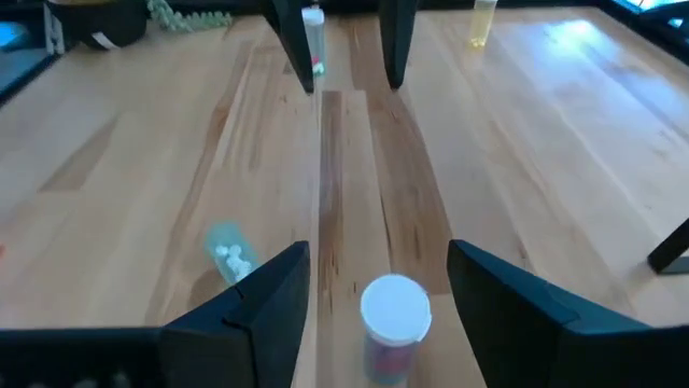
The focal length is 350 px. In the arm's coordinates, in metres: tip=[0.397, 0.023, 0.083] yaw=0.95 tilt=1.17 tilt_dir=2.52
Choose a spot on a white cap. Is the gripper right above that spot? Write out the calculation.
White cap: pixel (395, 305)
Where the gripper would land: (380, 302)
Offset right in the picture ≈ 0.006 m
Offset up in the picture ≈ -0.001 m
Picture right, in the arm's axes = (cos(yaw), sin(yaw)) = (cos(0.95), sin(0.95)) = (0.582, 0.813)
Picture up, in the arm's axes = (-sin(yaw), cos(yaw)) = (-0.813, 0.582)
Move = offset right · picture right + offset up · picture up = 0.006 · (0.582, 0.813) + (-0.001) · (-0.813, 0.582) = (0.004, 0.004) m
New position = tip + move = (0.397, 0.023) + (0.004, 0.004) = (0.401, 0.027) m
Distance to move = √(0.004² + 0.004²) = 0.006 m
Lined up (within 0.02 m)? 0.006 < 0.02, so yes
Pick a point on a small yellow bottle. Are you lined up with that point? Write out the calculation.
Small yellow bottle: pixel (477, 32)
Where the gripper would land: (380, 302)
Offset right in the picture ≈ 0.140 m
Offset up in the picture ≈ 0.370 m
Picture right, in the arm's axes = (cos(yaw), sin(yaw)) = (cos(0.95), sin(0.95)) = (0.582, 0.813)
Picture up, in the arm's axes = (-sin(yaw), cos(yaw)) = (-0.813, 0.582)
Move = offset right · picture right + offset up · picture up = 0.140 · (0.582, 0.813) + 0.370 · (-0.813, 0.582) = (-0.219, 0.329) m
New position = tip + move = (0.397, 0.023) + (-0.219, 0.329) = (0.178, 0.352) m
Distance to move = √((-0.219)² + 0.329²) = 0.395 m
Lined up (within 0.02 m)? 0.395 ≥ 0.02, so no
